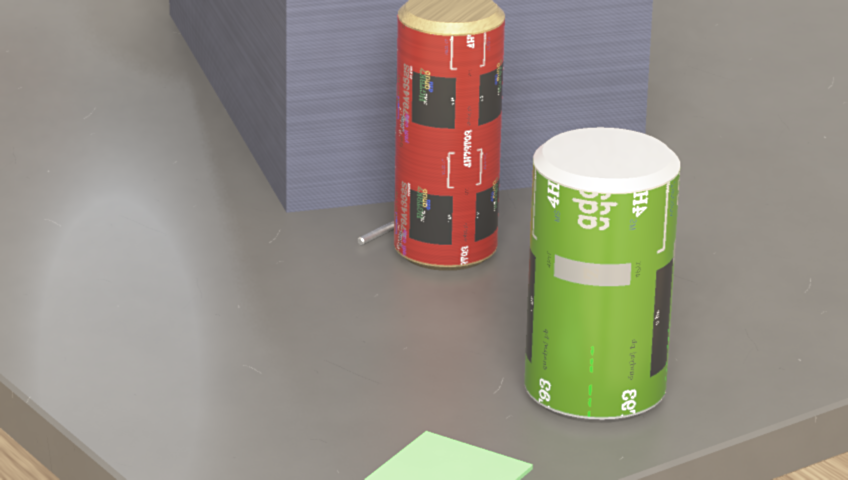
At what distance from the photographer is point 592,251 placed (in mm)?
1276

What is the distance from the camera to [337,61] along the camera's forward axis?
1.488 metres

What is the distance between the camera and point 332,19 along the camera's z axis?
1477 mm

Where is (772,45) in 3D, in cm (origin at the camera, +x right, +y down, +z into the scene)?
(21.2, -11.8, 174.8)

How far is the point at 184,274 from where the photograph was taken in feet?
4.749

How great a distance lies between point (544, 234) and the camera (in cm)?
128.8

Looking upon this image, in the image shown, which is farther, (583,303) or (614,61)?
(614,61)

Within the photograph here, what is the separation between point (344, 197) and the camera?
152.3 cm

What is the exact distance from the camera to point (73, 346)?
1.375 m

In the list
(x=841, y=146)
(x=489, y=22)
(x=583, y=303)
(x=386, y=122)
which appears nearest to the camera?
(x=583, y=303)

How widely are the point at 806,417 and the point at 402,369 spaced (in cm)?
19.1

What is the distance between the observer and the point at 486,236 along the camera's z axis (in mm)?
1455

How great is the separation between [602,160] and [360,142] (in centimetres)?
25.5

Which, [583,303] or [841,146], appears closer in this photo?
[583,303]

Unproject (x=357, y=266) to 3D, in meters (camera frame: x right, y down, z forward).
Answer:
(-0.034, 0.013, 1.460)

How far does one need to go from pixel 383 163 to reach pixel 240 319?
15.7 centimetres

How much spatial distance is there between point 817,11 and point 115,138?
472 millimetres

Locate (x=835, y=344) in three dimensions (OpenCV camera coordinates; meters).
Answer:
(0.199, 0.051, 1.392)

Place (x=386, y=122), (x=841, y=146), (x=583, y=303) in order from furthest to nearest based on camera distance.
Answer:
(x=841, y=146) → (x=386, y=122) → (x=583, y=303)

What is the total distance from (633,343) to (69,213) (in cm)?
35.7

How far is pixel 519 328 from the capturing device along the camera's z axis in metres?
1.401

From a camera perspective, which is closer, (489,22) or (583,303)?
(583,303)

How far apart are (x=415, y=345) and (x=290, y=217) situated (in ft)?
0.517
